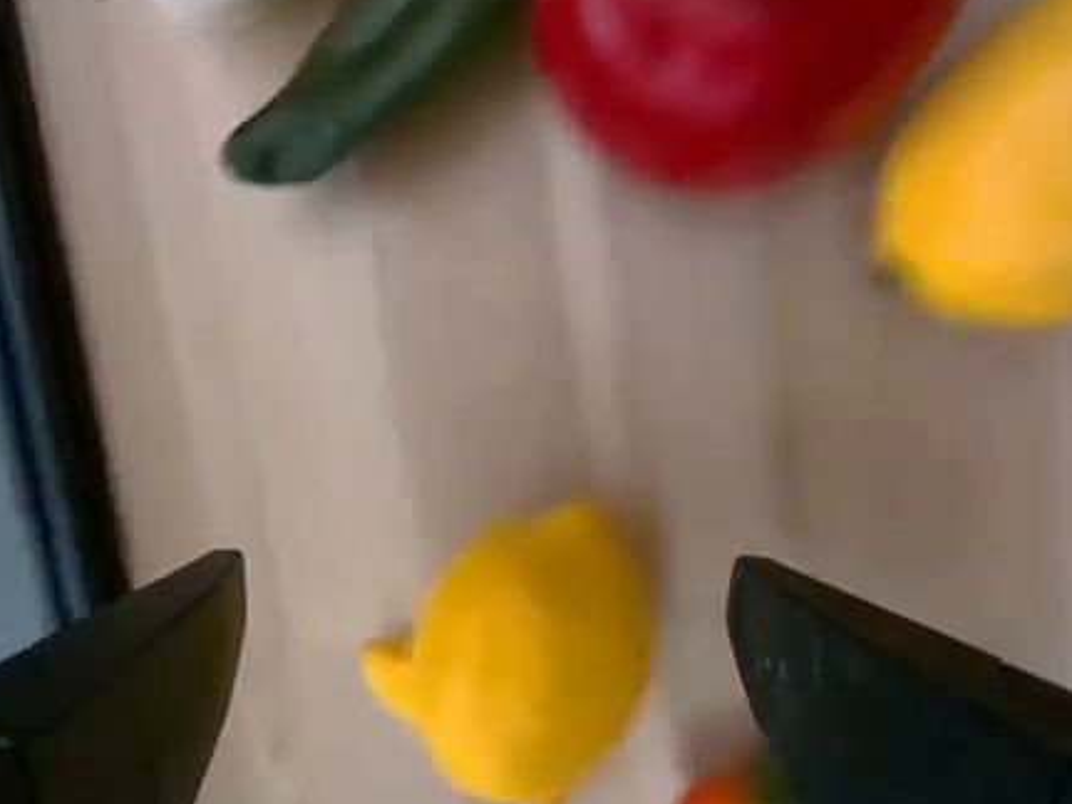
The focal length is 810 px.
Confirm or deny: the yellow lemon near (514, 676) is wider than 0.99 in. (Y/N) Y
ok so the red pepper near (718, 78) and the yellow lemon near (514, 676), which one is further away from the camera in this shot the yellow lemon
